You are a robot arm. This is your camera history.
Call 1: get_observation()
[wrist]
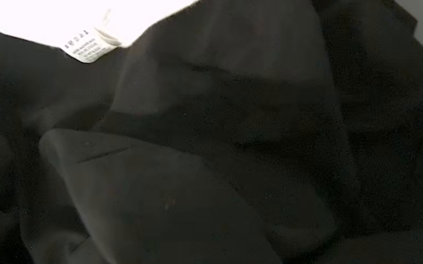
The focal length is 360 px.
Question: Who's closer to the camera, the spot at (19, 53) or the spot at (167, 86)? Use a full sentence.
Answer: Of the spot at (19, 53) and the spot at (167, 86), nearest the camera position is the spot at (167, 86).

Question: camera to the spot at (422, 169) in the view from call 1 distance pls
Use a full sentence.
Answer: Along the camera's viewing axis, the spot at (422, 169) in the view from call 1 is 166 mm out.

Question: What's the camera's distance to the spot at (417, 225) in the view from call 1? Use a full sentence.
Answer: The camera sees the spot at (417, 225) in the view from call 1 at a depth of 165 mm.

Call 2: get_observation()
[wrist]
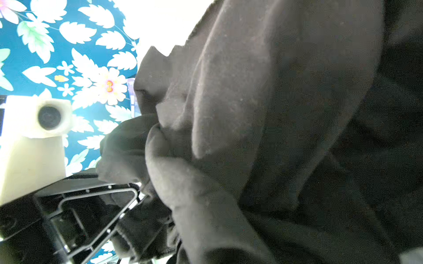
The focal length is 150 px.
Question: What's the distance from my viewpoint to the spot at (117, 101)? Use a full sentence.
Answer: In this image, the depth of the spot at (117, 101) is roughly 476 mm.

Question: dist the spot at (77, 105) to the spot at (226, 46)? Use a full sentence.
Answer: As the crow flies, the spot at (77, 105) to the spot at (226, 46) is 536 mm.

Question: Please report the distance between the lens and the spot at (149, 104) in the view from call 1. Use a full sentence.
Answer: Relative to the camera, the spot at (149, 104) in the view from call 1 sits at a depth of 171 mm.

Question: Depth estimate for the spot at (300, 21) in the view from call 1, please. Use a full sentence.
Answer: The camera sees the spot at (300, 21) in the view from call 1 at a depth of 174 mm.

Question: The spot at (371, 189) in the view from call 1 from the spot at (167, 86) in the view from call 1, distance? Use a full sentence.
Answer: The real-world distance between the spot at (371, 189) in the view from call 1 and the spot at (167, 86) in the view from call 1 is approximately 107 mm.

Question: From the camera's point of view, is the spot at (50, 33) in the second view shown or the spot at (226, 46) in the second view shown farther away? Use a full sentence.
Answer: Between the spot at (226, 46) in the second view shown and the spot at (50, 33) in the second view shown, the more distant from the lens is the spot at (50, 33) in the second view shown.

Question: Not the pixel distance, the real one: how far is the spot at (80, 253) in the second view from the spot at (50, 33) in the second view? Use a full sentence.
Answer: The spot at (50, 33) in the second view lies at a distance from the spot at (80, 253) in the second view of about 474 mm.

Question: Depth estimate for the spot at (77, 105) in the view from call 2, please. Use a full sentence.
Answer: The spot at (77, 105) in the view from call 2 sits 417 mm from the camera.

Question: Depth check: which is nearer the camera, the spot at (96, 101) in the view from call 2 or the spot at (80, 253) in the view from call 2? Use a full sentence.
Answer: Out of the spot at (96, 101) in the view from call 2 and the spot at (80, 253) in the view from call 2, closest to the camera is the spot at (80, 253) in the view from call 2.

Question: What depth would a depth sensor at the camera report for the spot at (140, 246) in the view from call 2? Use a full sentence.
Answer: From where the picture was taken, the spot at (140, 246) in the view from call 2 is about 84 mm away.

